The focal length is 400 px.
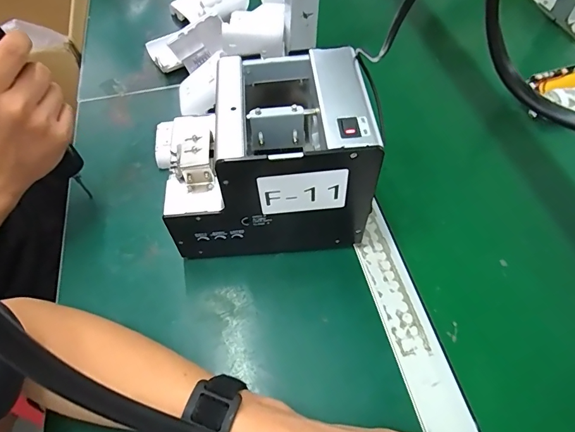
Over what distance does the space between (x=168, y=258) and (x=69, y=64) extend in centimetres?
38.6

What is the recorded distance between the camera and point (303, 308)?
37.7 cm

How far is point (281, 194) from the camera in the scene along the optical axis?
32.4 centimetres

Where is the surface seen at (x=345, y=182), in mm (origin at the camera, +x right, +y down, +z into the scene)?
(46, -27, 319)

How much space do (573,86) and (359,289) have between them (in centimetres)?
38.6

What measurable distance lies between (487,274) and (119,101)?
1.634ft

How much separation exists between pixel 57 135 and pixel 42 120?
1.8cm

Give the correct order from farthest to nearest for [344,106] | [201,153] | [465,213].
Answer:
1. [465,213]
2. [201,153]
3. [344,106]

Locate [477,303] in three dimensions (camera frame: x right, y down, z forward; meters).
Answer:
(0.182, 0.084, 0.393)

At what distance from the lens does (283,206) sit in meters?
0.339

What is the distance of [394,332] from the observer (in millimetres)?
365

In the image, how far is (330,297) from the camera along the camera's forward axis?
15.08 inches

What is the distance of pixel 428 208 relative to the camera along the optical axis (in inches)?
17.06

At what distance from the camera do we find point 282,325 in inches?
14.56

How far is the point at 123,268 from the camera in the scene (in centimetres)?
39.5

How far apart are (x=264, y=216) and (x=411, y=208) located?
174mm

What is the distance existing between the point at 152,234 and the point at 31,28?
29.52 inches

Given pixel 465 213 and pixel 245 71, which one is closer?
pixel 245 71

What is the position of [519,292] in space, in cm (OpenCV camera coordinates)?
(22.2, 7.4, 39.6)

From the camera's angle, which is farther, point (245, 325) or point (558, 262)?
point (558, 262)

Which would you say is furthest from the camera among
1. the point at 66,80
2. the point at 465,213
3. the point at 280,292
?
the point at 66,80

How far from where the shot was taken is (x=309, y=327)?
1.208 feet

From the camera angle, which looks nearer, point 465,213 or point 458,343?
point 458,343
